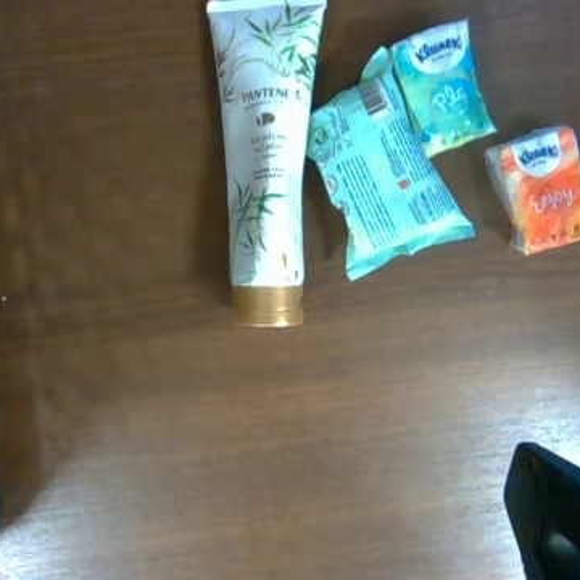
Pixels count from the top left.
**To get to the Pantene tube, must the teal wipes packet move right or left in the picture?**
left

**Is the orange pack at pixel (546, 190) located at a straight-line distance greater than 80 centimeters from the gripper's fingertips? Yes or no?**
no

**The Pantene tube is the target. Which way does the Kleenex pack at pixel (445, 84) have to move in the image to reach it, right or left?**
left

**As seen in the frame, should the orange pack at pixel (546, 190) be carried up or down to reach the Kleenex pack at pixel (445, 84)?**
up

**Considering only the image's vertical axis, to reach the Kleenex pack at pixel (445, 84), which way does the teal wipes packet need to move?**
up

